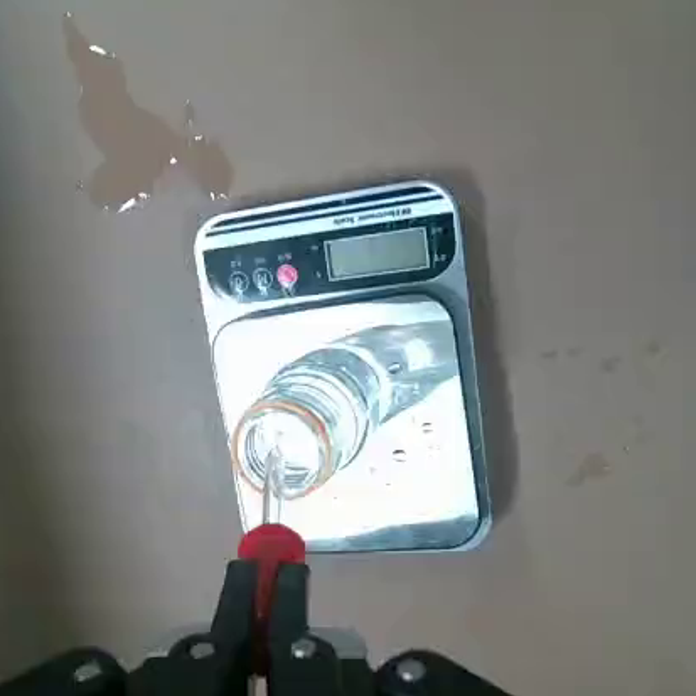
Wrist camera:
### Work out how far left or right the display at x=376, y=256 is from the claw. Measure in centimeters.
right: 4.4 centimeters

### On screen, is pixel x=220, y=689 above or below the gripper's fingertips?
below

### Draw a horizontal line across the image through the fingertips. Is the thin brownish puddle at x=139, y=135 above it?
yes

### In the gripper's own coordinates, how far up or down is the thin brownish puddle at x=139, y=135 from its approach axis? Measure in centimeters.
up: 16.4 centimeters

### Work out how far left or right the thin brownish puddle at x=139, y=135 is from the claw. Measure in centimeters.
left: 9.3 centimeters

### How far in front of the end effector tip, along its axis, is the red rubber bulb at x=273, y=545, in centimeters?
approximately 0.7 centimeters

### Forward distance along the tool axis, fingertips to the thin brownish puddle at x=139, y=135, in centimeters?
approximately 25.4 centimeters

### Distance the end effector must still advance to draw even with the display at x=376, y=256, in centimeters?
approximately 20.2 centimeters

